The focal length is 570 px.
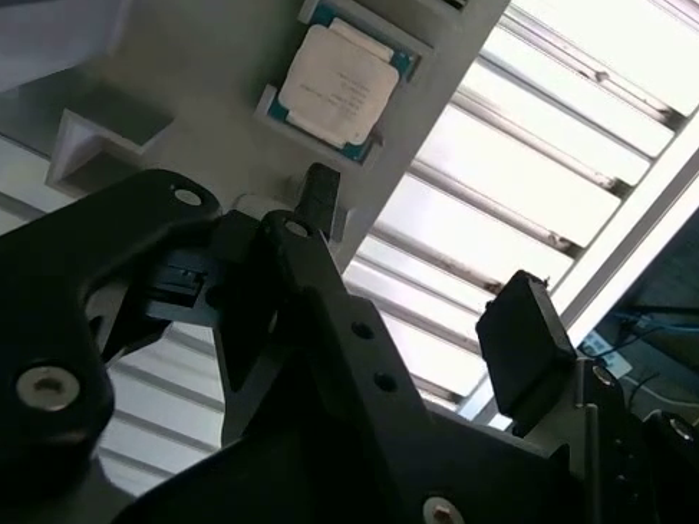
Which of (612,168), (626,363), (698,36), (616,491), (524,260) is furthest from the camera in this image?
(626,363)

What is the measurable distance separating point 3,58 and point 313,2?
0.115 meters

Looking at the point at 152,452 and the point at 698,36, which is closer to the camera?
the point at 698,36

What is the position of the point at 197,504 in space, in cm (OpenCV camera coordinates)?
(-1.7, 2.6, 6.2)

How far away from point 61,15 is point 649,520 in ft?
0.744

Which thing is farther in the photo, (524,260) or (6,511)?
(524,260)

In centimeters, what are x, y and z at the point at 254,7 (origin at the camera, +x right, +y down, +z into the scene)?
(-4.0, -10.9, 24.8)

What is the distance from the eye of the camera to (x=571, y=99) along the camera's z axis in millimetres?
262

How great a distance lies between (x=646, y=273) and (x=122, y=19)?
122.6 centimetres

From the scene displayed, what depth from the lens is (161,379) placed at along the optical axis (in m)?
0.361

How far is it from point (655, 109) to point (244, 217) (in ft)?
0.752

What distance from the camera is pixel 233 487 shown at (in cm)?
6.6

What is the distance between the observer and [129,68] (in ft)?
0.868

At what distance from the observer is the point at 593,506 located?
0.074m

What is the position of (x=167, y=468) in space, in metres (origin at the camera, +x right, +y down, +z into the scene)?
(-0.127, 0.144, 0.399)

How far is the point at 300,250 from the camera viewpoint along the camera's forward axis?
107 mm

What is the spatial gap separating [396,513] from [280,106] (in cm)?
22.1

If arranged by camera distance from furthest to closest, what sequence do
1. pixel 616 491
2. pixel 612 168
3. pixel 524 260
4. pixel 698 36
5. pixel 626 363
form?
1. pixel 626 363
2. pixel 524 260
3. pixel 612 168
4. pixel 698 36
5. pixel 616 491

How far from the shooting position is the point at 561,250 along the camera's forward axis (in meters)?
0.301

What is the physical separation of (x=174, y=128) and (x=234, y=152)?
0.098 ft

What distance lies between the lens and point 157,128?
26.2 cm

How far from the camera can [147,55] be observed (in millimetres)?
261

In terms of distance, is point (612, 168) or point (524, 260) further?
point (524, 260)
